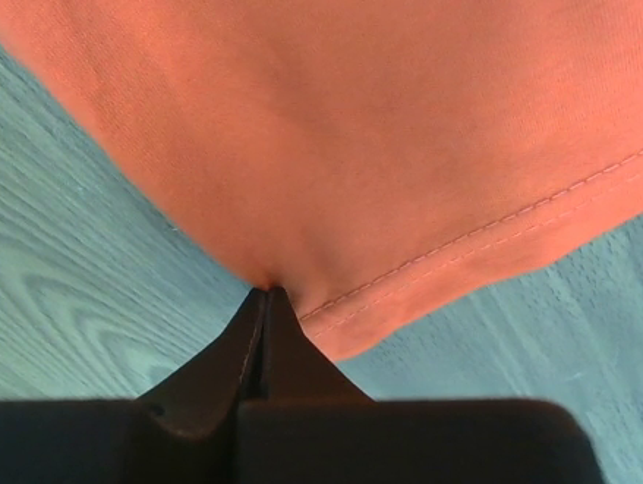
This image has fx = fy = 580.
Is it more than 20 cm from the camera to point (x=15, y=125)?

No

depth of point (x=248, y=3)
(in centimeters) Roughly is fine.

10 cm

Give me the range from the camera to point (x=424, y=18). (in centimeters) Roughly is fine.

11 cm

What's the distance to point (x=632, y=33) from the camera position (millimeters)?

110 mm

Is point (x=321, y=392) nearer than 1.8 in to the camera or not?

No

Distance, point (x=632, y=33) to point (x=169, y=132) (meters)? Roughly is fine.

0.09 m

